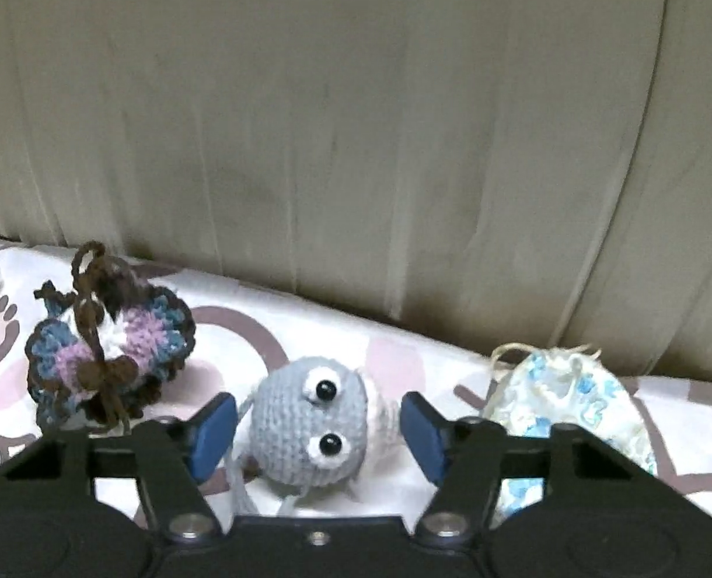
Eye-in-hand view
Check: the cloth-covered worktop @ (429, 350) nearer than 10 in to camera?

Yes

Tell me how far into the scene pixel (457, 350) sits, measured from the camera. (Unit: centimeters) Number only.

21.6

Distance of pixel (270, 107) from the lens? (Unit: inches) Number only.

7.1

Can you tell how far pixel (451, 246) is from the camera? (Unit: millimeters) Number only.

201

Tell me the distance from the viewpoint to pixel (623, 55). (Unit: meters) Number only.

0.126

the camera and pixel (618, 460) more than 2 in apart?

Yes

